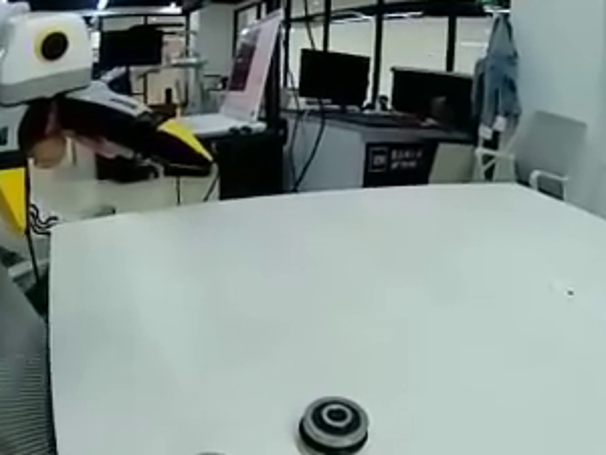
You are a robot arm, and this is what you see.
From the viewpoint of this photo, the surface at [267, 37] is 82.2 cm away.
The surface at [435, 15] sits 331.8 cm from the camera.
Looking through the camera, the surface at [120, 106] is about 27.8 cm away.
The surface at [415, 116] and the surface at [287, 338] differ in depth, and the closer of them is the surface at [287, 338].
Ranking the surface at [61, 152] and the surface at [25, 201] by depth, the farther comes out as the surface at [61, 152].
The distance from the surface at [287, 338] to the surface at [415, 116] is 247.9 cm.
